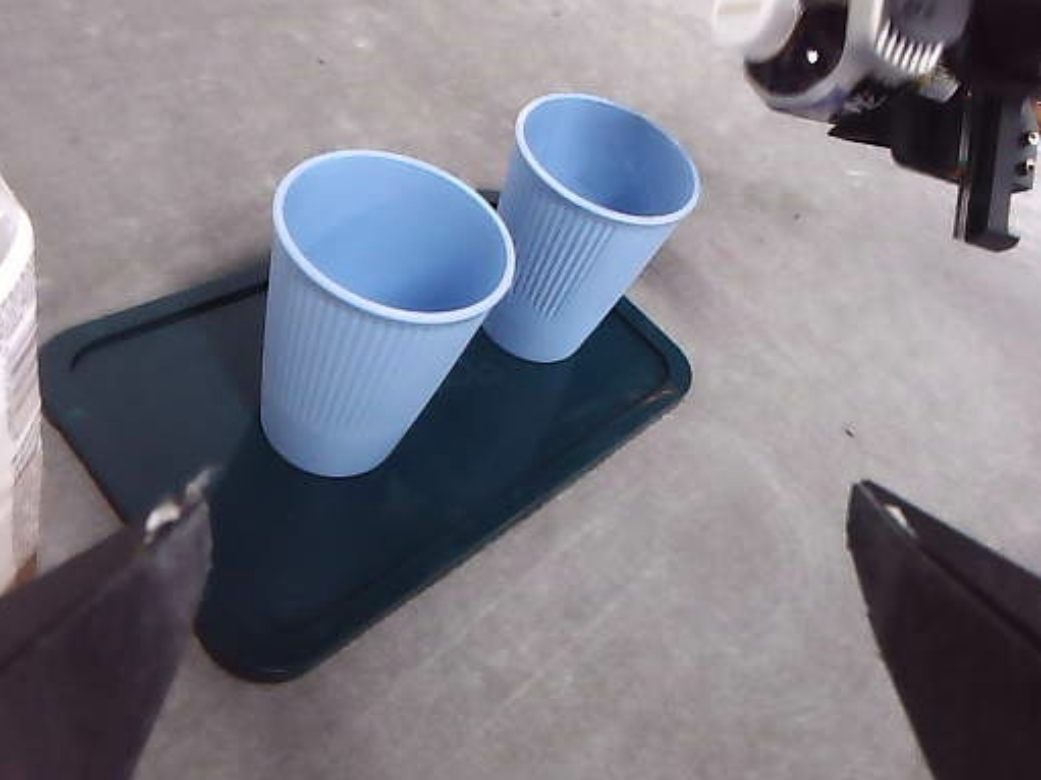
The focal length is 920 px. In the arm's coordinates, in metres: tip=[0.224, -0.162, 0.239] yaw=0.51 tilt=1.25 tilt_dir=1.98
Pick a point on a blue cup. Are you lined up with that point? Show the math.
Blue cup: at (390, 255)
Where the gripper would land if lowered vertically: below the image
Gap right in the image ≈ -0.019 m
Gap up in the image ≈ 0.220 m
Image right, in the arm's axes = (cos(yaw), sin(yaw)) = (cos(0.51), sin(0.51)) = (0.873, 0.488)
Image up, in the arm's axes = (-sin(yaw), cos(yaw)) = (-0.488, 0.873)
Move = gap right · image right + gap up · image up = -0.019 · (0.873, 0.488) + 0.220 · (-0.488, 0.873) = (-0.124, 0.183) m
Target = tip + move = (0.224, -0.162) + (-0.124, 0.183) = (0.100, 0.021) m
Length of the move = √((-0.124)² + 0.183²) = 0.221 m
Lined up (within 0.02 m)? 0.221 ≥ 0.02, so no
